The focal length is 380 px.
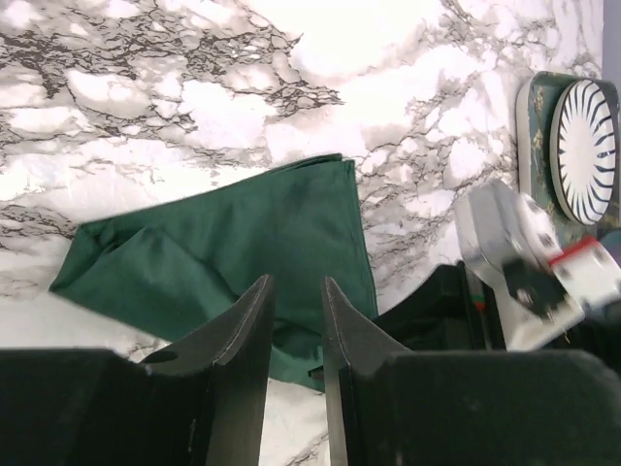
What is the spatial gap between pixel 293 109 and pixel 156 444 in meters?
0.253

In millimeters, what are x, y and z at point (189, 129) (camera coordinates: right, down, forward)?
(-75, -66, 231)

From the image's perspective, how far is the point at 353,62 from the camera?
30.3cm

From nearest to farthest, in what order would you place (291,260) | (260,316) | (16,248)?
(260,316) → (16,248) → (291,260)

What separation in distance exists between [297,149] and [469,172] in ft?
0.714

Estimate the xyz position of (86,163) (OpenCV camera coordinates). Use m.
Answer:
(-0.120, -0.039, 0.200)

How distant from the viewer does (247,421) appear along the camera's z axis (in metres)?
0.095

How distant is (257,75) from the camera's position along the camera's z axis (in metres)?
0.255

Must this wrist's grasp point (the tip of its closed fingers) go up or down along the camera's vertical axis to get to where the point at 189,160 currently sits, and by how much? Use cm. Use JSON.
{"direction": "up", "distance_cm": 6.6}

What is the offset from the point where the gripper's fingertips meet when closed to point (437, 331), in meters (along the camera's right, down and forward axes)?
(0.075, 0.033, 0.059)

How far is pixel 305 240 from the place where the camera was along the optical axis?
0.282m

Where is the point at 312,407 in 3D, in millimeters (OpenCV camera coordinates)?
(0, 133, 298)

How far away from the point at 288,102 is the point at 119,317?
17.8 centimetres

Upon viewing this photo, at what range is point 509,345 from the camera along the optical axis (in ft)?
0.577

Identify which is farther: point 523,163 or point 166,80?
point 523,163

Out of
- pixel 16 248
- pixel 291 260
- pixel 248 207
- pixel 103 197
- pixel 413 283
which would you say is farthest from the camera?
pixel 413 283

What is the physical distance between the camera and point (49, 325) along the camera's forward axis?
195 mm

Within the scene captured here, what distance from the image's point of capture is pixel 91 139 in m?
0.201

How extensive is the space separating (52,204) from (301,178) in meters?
0.153

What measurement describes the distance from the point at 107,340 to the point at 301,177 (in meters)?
0.161

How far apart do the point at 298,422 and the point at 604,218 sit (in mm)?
584

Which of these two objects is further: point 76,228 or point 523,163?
point 523,163

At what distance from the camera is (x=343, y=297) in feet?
0.399

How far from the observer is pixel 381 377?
0.134 feet

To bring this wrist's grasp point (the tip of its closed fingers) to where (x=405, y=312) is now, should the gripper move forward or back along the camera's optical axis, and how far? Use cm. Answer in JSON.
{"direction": "forward", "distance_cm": 8.0}

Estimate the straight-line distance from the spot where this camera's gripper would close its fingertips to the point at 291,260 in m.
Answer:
0.128

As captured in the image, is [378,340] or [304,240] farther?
[304,240]
